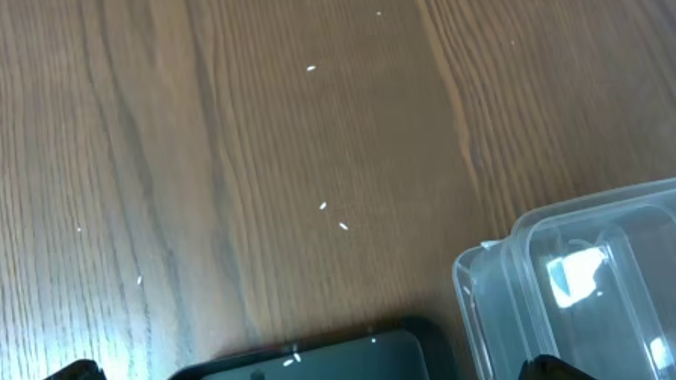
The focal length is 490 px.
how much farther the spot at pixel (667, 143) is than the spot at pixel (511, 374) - 3.1 inches
